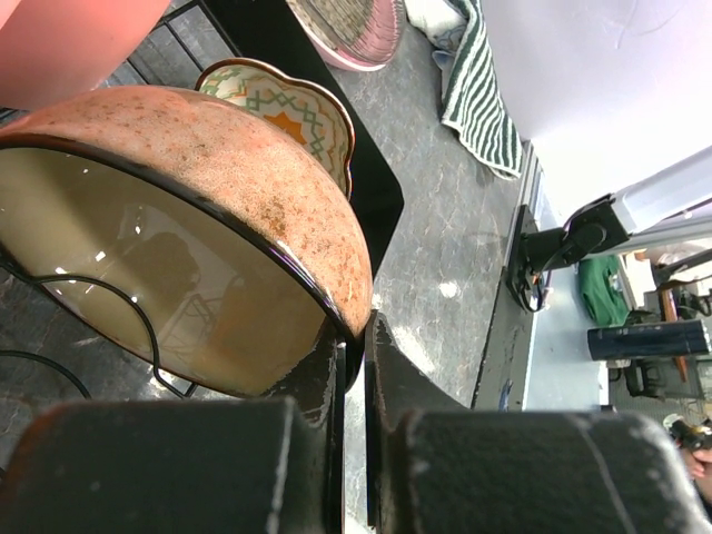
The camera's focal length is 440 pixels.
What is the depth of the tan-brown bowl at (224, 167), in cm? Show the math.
True span ~ 9.2 cm
Opposite edges: (29, 115), (357, 343)
Span in pixels = sqrt((357 - 29)**2 + (343 - 115)**2) = 399 px
Distance = focal length * true span / span in pixels = 440 * 9.2 / 399 = 10.1 cm
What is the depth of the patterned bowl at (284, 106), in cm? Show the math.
True span ~ 7.6 cm
Opposite edges: (221, 61), (352, 154)
Span in pixels = sqrt((352 - 221)**2 + (154 - 61)**2) = 161 px
Distance = focal length * true span / span in pixels = 440 * 7.6 / 161 = 20.8 cm
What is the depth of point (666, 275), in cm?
148.8
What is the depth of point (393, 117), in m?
0.448
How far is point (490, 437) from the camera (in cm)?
3.2
